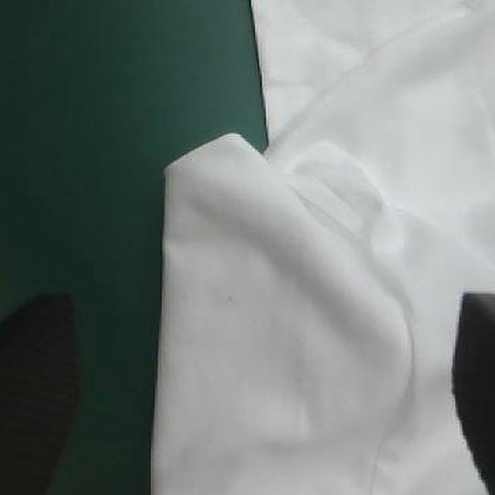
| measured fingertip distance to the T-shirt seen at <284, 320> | 16.9cm |
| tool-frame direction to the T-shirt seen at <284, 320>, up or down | down |
